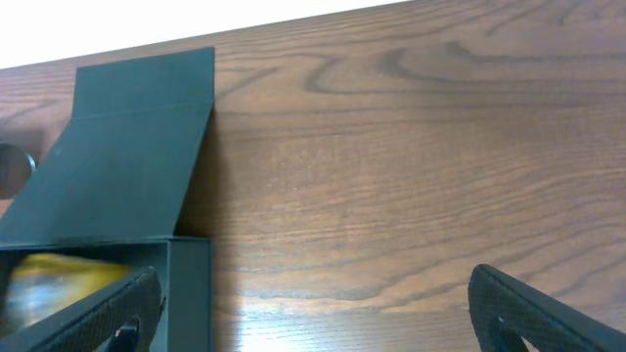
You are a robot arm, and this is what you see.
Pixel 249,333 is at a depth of 33.2 cm.
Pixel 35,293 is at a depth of 30.6 cm.
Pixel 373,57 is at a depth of 37.6 cm.
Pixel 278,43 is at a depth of 39.9 cm.
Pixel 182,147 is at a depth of 35.0 cm.
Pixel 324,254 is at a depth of 33.8 cm.
